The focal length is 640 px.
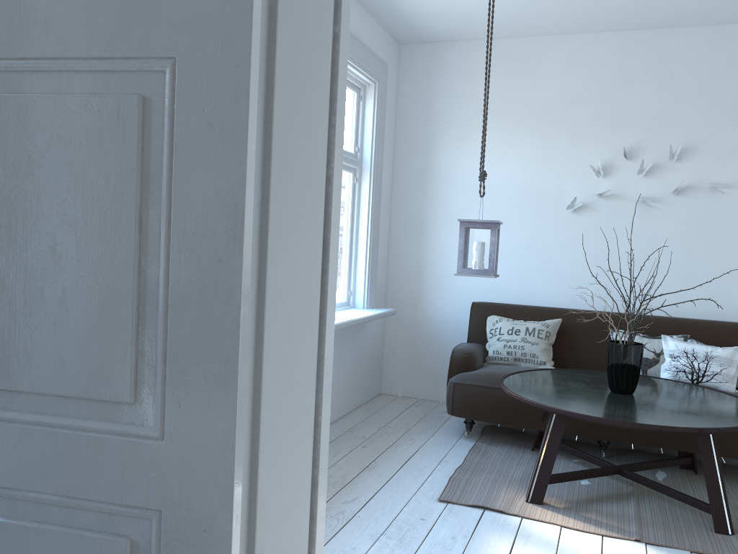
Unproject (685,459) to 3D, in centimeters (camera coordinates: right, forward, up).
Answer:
(180, 363, -97)

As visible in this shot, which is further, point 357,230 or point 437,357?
point 437,357

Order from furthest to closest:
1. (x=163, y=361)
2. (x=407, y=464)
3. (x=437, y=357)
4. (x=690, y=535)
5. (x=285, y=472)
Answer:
(x=437, y=357)
(x=407, y=464)
(x=690, y=535)
(x=285, y=472)
(x=163, y=361)

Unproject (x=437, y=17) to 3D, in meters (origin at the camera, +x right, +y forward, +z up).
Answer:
(0.48, 4.45, 1.88)

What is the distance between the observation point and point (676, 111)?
4406mm

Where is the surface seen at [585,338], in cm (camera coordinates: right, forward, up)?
(150, 442, -35)

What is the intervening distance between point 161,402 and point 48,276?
0.92 feet

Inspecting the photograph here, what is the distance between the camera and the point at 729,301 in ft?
14.3

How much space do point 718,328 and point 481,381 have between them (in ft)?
5.28

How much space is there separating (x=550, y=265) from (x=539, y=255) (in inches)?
4.3

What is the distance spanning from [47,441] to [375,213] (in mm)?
3725

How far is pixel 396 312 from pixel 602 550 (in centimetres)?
278

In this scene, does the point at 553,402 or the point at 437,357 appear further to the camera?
the point at 437,357

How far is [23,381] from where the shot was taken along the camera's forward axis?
3.52 feet

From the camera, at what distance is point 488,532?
2770mm

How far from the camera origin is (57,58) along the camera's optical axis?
1.03 m

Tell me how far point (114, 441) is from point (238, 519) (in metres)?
0.24

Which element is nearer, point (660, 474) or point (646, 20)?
point (660, 474)

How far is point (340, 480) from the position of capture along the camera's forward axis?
10.8 feet

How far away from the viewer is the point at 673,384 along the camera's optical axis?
3.71 meters

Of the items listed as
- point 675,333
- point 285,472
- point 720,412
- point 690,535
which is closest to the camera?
point 285,472

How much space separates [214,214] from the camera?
0.99 m

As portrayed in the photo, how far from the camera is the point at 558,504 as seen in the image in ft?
10.2
